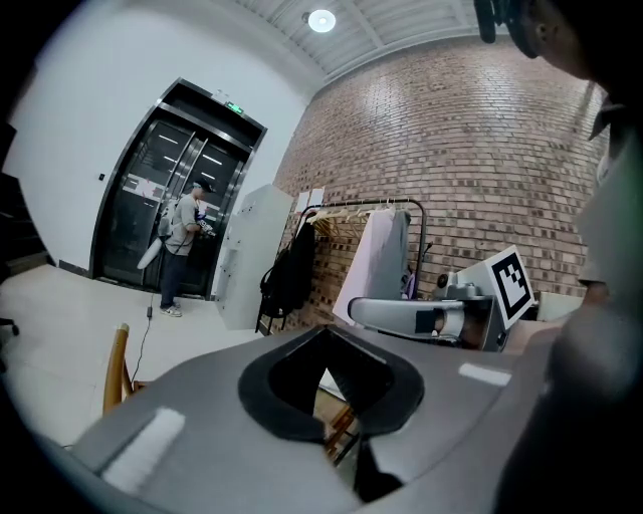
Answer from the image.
Depth to point <375, 137>, please. In meters, please. Digits only.
1.311
Which one is less deep in the scene, point <239, 266> or point <451, 287>?
point <451, 287>
Give me the range from the camera to point <398, 249>. In meters, please. Digits only.
0.550
Tell me the distance from the viewpoint to point <387, 243>. In meters, please. Digits only.
0.569
Point <277, 115> is how far from the camera in meters? Digits only.
2.390
Is point <444, 294> more distant from the camera than 0.3 m?
No
